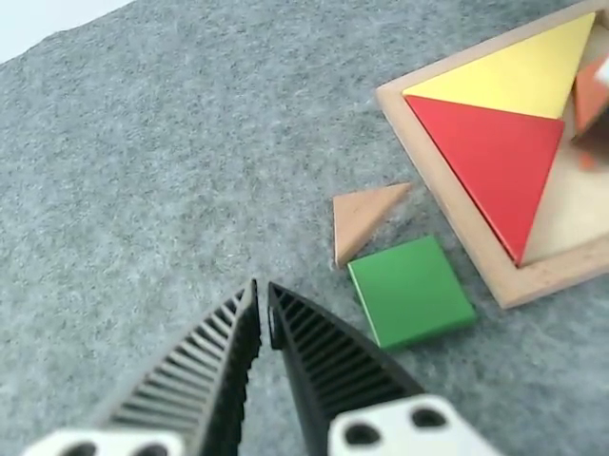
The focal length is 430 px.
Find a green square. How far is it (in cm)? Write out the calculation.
Location: (412, 290)
Opposite edges: (396, 246), (428, 337)
Apparent span = sqrt((428 - 396)^2 + (337 - 246)^2) = 96 px
True span ≈ 3.5 cm
Depth = focal length * true span / apparent span = 430 * 3.5 / 96 = 15.7 cm
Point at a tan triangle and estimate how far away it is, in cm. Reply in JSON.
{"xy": [360, 214], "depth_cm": 18.2}
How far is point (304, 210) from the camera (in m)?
0.191
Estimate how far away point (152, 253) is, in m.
0.199
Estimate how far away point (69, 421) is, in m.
0.172
